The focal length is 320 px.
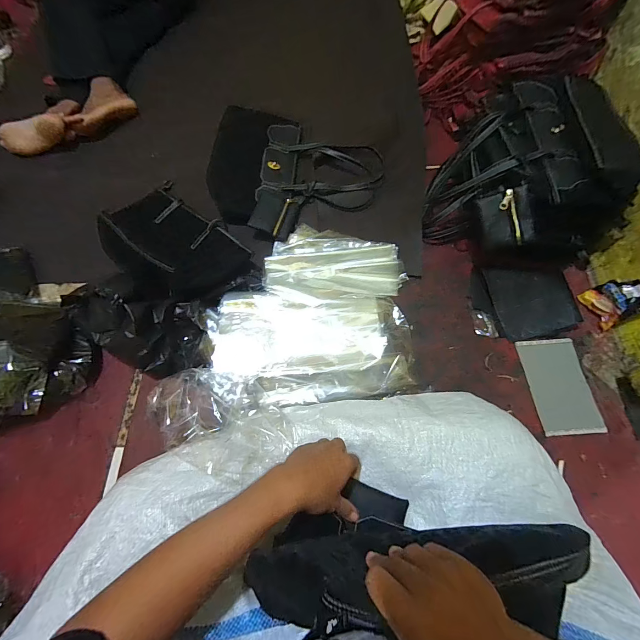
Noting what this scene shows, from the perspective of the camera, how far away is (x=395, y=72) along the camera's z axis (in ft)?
3.482

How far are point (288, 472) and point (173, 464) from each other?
0.597 ft

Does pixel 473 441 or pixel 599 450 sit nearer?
pixel 473 441

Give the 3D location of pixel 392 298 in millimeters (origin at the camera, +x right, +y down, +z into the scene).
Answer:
(169, -49, 739)

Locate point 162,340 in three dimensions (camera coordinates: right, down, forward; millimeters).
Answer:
(-321, 41, 645)

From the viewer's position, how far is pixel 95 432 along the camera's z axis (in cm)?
66.2

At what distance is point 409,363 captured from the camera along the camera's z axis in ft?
2.271

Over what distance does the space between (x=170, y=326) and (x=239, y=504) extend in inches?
16.82

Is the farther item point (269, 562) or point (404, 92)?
point (404, 92)

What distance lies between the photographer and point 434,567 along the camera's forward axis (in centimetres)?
26.7

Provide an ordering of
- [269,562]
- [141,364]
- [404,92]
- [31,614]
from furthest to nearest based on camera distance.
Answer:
[404,92] → [141,364] → [31,614] → [269,562]

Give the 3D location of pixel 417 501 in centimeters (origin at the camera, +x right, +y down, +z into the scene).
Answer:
(13.9, 25.8, 44.9)

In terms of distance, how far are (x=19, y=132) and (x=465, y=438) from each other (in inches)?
55.18

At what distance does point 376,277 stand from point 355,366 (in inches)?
9.38

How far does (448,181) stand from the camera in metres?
0.817

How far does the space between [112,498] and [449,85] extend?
4.429 feet

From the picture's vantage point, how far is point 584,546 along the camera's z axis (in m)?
0.332

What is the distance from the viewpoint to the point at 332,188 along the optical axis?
0.885 metres

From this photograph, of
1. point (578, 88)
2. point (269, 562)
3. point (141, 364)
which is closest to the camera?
point (269, 562)

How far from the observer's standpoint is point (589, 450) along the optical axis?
0.653 metres

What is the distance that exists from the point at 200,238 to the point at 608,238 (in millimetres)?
987

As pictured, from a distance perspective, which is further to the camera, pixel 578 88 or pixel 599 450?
pixel 578 88

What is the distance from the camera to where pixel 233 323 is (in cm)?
71.4
